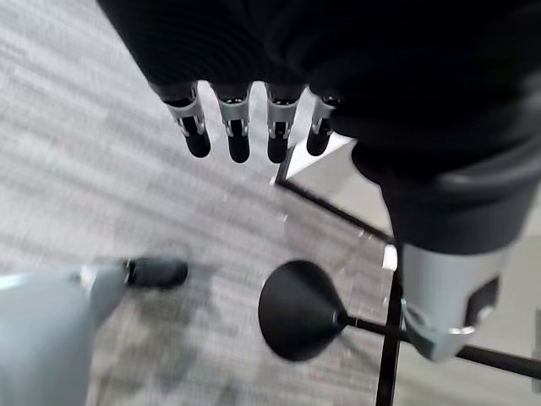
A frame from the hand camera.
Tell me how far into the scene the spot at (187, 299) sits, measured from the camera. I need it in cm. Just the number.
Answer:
56.9
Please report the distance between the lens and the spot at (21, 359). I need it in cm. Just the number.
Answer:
16.9
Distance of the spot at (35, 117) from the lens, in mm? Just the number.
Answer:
508
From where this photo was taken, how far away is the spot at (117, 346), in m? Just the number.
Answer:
0.500
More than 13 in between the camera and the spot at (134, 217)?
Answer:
yes
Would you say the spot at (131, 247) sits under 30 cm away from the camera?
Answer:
no
